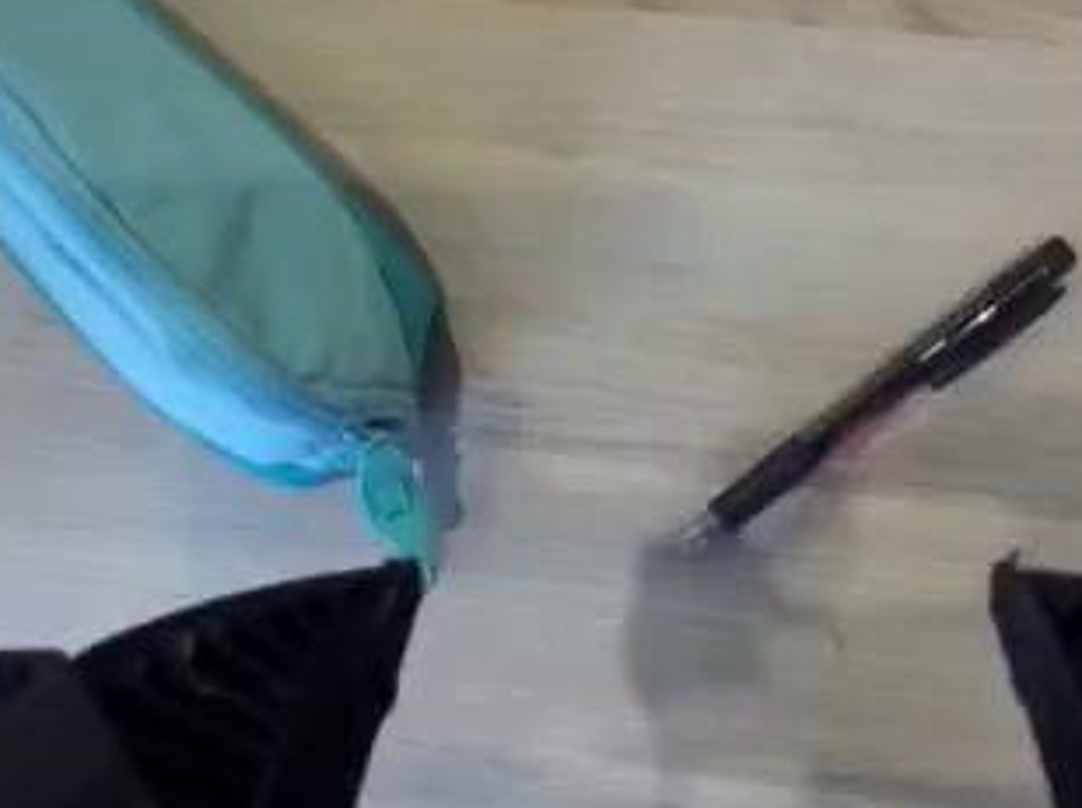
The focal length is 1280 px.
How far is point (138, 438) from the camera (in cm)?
40.8
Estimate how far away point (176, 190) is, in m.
0.324
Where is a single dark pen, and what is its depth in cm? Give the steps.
Location: (894, 386)
Opposite edges: (681, 541), (1078, 253)
Apparent size = sqrt((1078 - 681)**2 + (541 - 253)**2) = 490 px
Actual size ~ 14.1 cm
Distance = focal length * actual size / apparent size = 1280 * 14.1 / 490 = 36.8 cm
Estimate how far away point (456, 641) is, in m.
0.394
